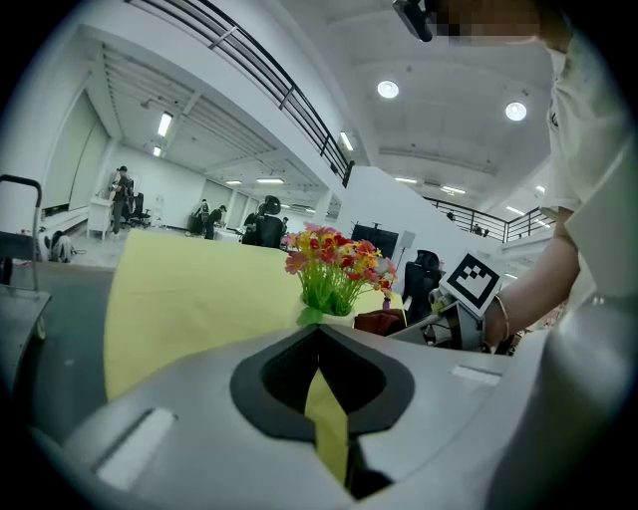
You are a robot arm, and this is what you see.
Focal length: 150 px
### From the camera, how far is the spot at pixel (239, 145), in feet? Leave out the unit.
9.3

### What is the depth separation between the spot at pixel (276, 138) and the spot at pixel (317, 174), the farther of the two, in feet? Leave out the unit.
3.7

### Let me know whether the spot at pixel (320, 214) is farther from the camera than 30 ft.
no

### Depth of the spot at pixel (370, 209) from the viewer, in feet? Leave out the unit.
13.8

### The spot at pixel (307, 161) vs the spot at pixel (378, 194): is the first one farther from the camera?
no

